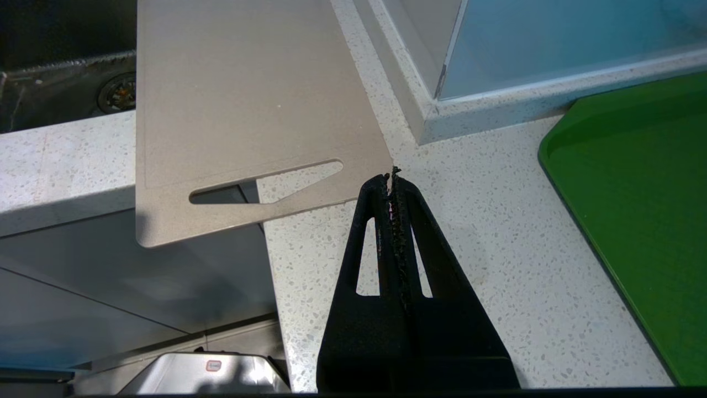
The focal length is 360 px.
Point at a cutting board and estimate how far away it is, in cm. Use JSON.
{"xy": [254, 106], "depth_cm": 39.5}
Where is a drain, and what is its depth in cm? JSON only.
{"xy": [116, 95], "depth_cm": 71.7}
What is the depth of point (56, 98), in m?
0.717
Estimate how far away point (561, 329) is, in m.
0.290
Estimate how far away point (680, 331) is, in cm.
28.8
